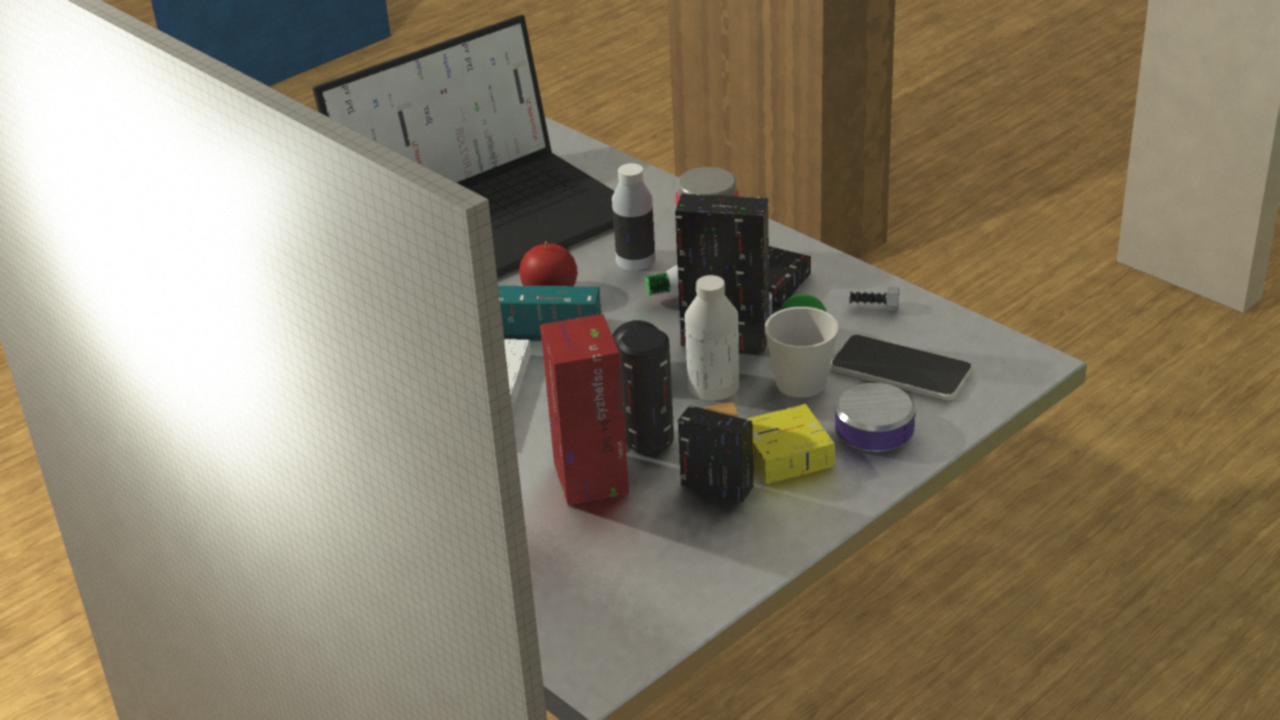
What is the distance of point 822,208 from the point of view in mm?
3446

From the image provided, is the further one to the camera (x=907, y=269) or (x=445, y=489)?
(x=907, y=269)

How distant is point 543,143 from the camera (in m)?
2.421

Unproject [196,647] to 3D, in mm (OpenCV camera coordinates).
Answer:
(-519, 337, 2066)

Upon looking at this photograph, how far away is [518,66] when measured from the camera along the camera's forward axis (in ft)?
7.759

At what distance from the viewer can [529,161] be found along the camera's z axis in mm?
2411

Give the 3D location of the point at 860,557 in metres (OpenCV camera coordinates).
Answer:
(0.358, 0.320, 2.862)

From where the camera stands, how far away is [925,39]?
445.0 cm

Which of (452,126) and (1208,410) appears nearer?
(452,126)

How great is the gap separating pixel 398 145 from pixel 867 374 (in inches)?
28.13

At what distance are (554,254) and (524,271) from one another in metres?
0.042

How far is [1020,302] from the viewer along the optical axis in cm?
345.0

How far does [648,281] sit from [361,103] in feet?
1.490

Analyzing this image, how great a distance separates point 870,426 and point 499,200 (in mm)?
699

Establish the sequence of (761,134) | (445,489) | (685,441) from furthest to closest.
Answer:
(761,134) > (685,441) > (445,489)

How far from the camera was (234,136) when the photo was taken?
1.409 m

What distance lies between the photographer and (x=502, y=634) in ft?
4.737
